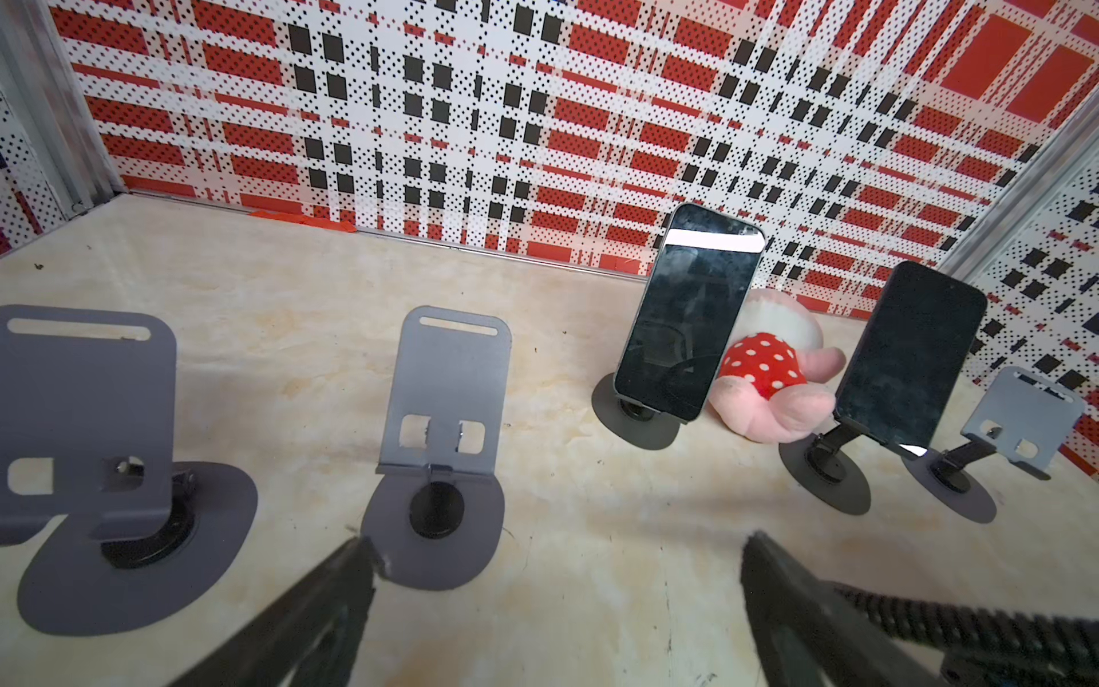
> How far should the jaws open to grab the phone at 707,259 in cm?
7.0 centimetres
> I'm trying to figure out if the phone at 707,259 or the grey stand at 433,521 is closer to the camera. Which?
the grey stand
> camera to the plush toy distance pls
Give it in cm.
33.1 centimetres
